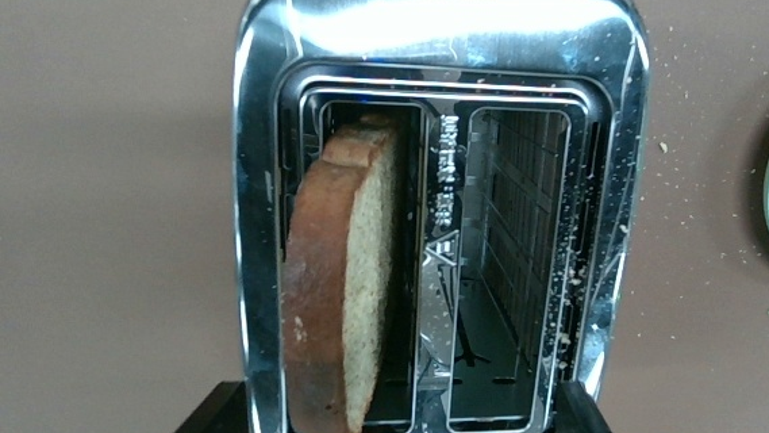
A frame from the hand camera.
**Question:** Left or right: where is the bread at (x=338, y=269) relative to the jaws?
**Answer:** My answer: left.

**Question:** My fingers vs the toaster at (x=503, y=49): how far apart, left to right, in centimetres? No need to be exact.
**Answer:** Estimate: 3cm right.

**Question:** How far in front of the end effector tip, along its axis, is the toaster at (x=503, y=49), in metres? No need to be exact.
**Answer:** Something like 0.02m.

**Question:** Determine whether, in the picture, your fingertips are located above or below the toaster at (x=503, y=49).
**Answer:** The fingertips appear below the toaster at (x=503, y=49) in the picture.

